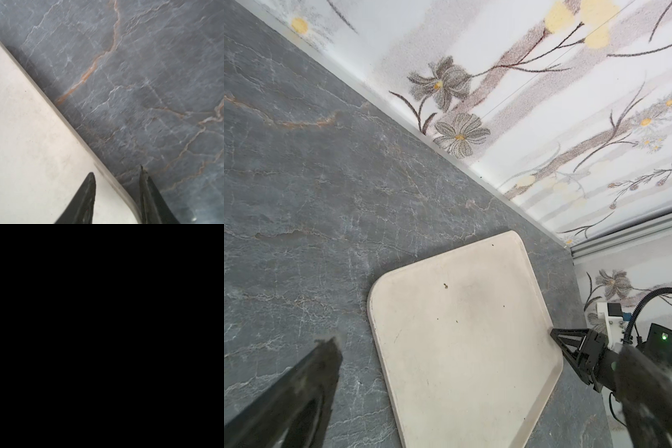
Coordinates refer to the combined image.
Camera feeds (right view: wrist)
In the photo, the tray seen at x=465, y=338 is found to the left of the gripper.
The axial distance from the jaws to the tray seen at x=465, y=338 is 202 mm.
